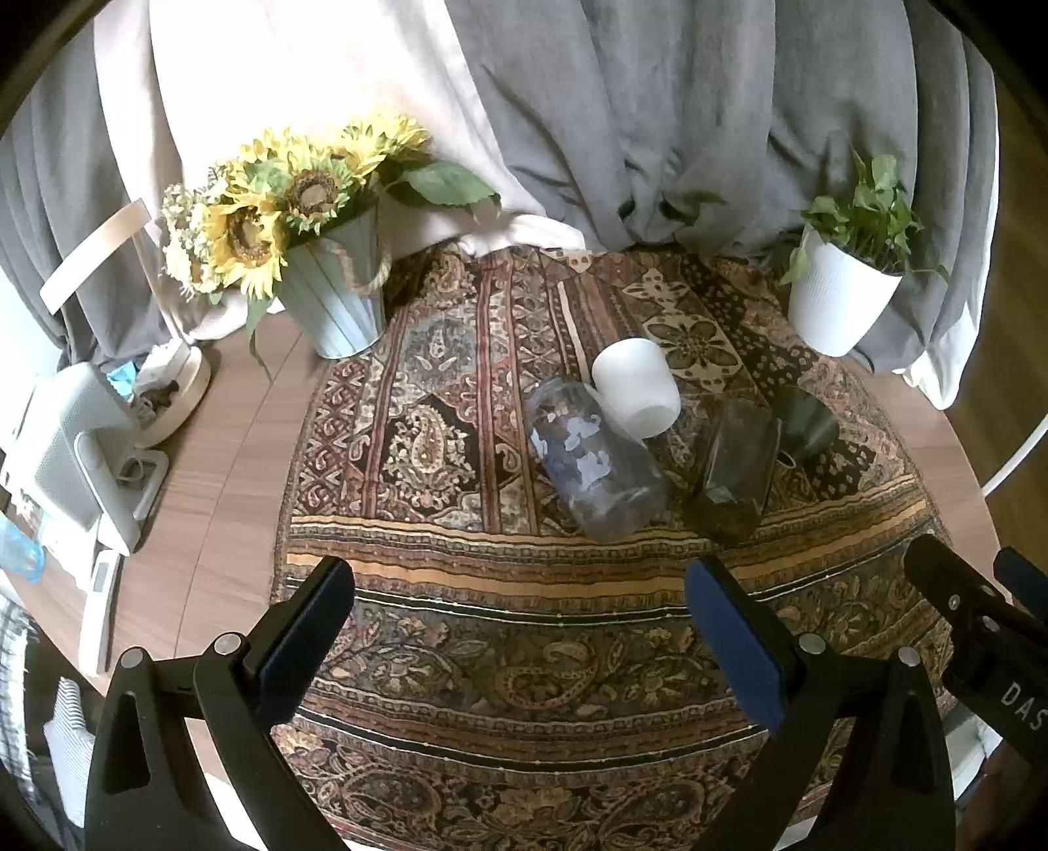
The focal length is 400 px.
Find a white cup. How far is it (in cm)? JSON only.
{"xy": [637, 387], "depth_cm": 30.6}
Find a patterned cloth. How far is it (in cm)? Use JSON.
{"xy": [524, 622], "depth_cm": 25.7}
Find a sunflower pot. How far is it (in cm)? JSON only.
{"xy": [335, 295], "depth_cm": 36.3}
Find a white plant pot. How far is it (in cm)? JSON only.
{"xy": [842, 302], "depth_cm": 33.5}
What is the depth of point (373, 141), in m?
0.273
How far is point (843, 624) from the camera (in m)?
0.221
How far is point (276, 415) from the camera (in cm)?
39.3
